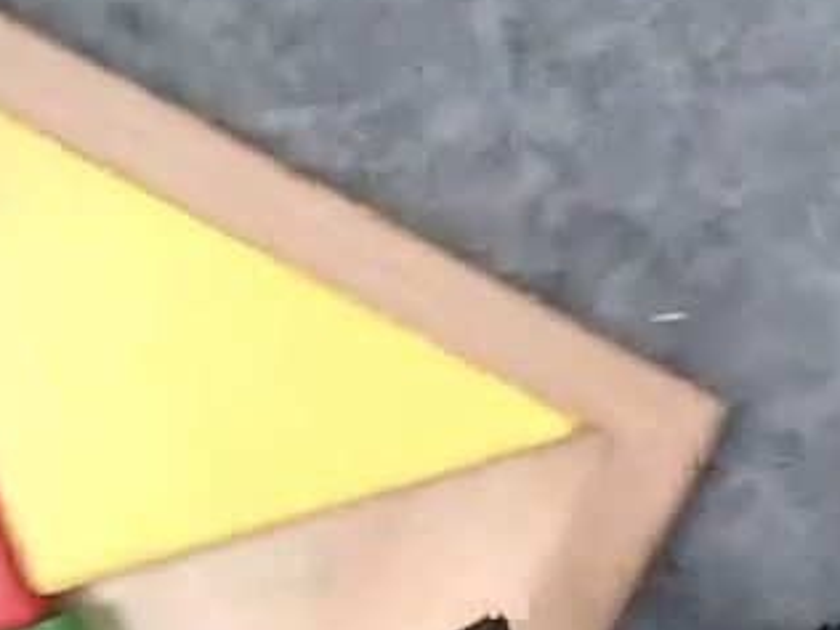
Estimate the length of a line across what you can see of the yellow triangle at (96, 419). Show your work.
Real span ≈ 4.7 cm
Edges: (21, 561), (201, 223)
Apparent span = sqrt((201 - 21)^2 + (561 - 223)^2) = 383 px
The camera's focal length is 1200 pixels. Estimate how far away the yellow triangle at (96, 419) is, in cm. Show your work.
Depth = focal length * real span / apparent span = 1200 * 4.7 / 383 = 14.7 cm
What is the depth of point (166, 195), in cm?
14.8
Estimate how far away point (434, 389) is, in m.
0.153
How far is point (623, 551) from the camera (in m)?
0.158
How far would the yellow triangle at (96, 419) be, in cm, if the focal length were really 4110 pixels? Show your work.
Depth = focal length * real span / apparent span = 4110 * 4.7 / 383 = 50.4 cm
